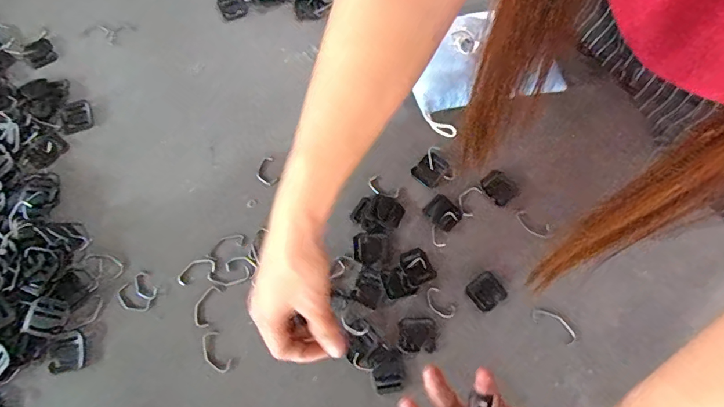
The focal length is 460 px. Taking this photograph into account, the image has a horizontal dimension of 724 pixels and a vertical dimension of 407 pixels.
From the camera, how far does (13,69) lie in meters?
0.511

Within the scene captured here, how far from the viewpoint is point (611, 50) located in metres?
0.467

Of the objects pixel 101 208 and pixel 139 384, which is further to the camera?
pixel 101 208

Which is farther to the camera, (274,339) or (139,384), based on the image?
(139,384)

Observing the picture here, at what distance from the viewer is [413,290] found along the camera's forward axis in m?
0.430

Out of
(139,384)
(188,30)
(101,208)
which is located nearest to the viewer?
(139,384)

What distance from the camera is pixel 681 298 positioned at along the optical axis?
1.408ft

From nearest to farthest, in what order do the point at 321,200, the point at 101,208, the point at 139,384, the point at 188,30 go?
the point at 321,200
the point at 139,384
the point at 101,208
the point at 188,30

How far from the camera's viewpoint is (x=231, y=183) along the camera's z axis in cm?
47.1

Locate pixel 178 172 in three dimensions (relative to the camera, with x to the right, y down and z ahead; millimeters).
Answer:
(-189, -32, 473)

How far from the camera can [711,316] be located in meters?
0.419

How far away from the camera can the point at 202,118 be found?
499 millimetres

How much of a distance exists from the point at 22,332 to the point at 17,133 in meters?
0.205

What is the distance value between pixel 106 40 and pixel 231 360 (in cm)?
39.0

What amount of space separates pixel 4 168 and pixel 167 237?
0.596 ft

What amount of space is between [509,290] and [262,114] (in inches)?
12.30

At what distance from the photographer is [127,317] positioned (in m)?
0.420

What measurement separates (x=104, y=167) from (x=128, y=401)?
231 mm

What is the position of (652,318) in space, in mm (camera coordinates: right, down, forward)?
(268, 106, 423)

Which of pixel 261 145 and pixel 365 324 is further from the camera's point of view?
pixel 261 145

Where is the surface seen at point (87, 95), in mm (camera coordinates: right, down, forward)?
(-301, -118, 502)

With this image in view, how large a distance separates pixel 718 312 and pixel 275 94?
0.486 metres

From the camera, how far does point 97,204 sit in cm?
45.5
